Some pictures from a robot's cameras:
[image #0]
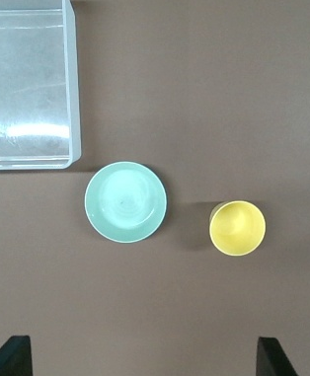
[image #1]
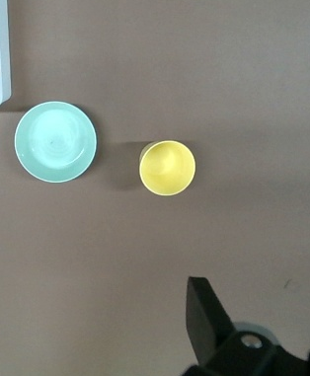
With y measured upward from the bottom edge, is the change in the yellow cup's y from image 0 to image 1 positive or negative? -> positive
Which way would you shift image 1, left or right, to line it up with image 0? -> right
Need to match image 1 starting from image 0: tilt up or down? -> down
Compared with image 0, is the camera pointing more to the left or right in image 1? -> right
